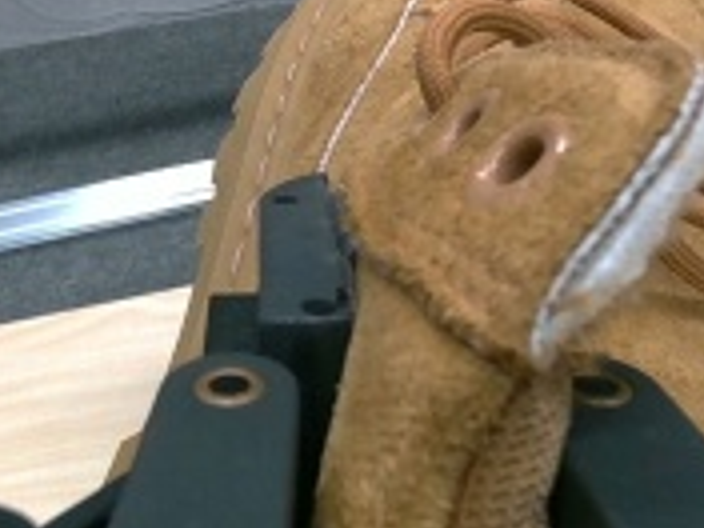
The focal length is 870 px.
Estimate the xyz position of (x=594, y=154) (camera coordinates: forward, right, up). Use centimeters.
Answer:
(6.6, 1.8, 0.8)

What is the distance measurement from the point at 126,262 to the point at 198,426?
125.2 centimetres

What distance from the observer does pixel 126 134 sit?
143.5cm

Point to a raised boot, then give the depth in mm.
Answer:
(558,202), 66 mm

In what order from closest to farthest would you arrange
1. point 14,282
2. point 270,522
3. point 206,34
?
1. point 270,522
2. point 14,282
3. point 206,34

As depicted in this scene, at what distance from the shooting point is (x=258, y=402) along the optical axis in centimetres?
7.2

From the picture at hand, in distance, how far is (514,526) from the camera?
0.227 ft

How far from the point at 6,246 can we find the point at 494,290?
4.360ft

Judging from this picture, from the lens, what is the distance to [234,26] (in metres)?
1.617

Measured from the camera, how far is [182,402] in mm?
71

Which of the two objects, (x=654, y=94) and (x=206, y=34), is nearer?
(x=654, y=94)

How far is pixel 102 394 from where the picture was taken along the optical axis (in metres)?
0.450

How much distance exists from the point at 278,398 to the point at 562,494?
0.077 ft

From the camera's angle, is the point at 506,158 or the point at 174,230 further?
the point at 174,230

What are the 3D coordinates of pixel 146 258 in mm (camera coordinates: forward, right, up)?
(1286, -310, 10)

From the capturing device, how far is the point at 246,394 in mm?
74

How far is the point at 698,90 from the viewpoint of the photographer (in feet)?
0.211

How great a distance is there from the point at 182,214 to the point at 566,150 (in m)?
1.302
